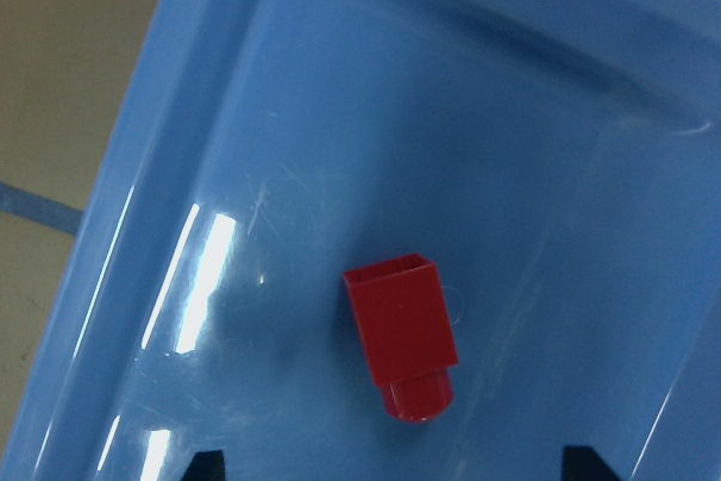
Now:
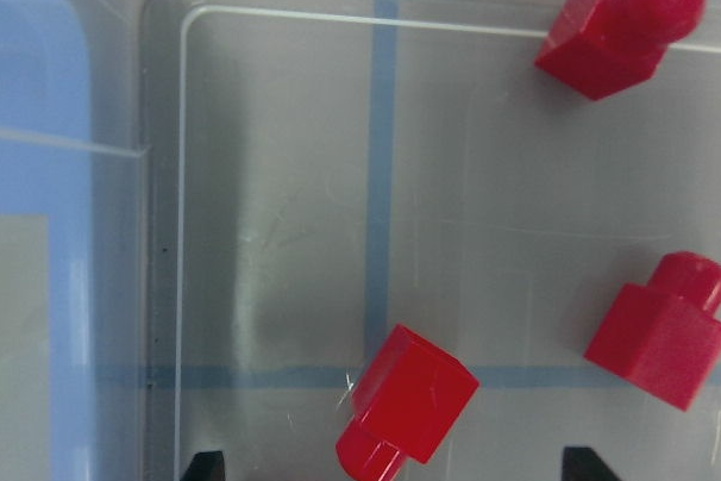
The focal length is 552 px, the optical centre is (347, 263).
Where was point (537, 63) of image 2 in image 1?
out of view
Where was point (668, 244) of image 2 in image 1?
out of view
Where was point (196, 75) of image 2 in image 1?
out of view
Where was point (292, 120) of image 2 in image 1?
out of view
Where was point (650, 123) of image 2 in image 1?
out of view
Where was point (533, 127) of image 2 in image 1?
out of view
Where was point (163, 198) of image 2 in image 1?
out of view
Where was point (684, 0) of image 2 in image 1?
out of view
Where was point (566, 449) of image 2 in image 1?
on the gripper
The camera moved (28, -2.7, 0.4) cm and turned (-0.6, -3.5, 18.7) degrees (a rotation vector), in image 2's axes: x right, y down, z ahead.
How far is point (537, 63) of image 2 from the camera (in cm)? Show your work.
In image 1: out of view, so can't triangulate
Estimated depth ≈ 22.1 cm
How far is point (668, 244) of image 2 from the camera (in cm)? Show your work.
In image 1: out of view, so can't triangulate
Estimated depth ≈ 23.9 cm
